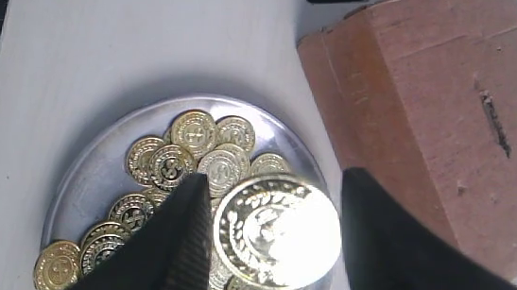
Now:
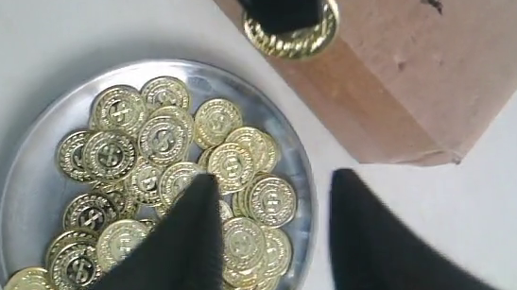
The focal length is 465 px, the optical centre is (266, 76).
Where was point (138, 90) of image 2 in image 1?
[214, 120]
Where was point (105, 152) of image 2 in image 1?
[168, 164]
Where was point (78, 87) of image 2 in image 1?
[170, 100]
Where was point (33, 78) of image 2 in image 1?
[135, 77]
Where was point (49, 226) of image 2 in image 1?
[97, 210]
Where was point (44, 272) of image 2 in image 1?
[78, 250]
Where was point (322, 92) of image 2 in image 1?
hidden
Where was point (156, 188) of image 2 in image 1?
hidden
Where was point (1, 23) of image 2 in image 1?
[128, 22]
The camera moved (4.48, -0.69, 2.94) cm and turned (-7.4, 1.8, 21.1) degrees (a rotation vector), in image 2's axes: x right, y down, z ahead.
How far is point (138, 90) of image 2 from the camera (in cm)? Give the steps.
In image 1: (214, 120)
Lens distortion: small
Without the rotation = (214, 120) rotated by (7.4, -1.8, -21.1) degrees = (208, 80)
Shift in x = 208 - 138 = 70 px
Pixels from centre = 208 - 266 = -58 px
Depth = (focal length · move right - pixels from centre · move ahead) / shift = (465 · 4.48 - (-58) · 2.94) / 70 = (2083.2 - (-170.52)) / 70 = 2253.72 / 70 = 32.2 cm
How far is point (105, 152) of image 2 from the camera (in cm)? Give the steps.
In image 1: (168, 164)
Lens distortion: small
Without the rotation = (168, 164) rotated by (7.4, -1.8, -21.1) degrees = (182, 136)
Shift in x = 182 - 105 = 77 px
Pixels from centre = 182 - 266 = -84 px
Depth = (focal length · move right - pixels from centre · move ahead) / shift = (465 · 4.48 - (-84) · 2.94) / 77 = (2083.2 - (-246.96)) / 77 = 2330.16 / 77 = 30.3 cm
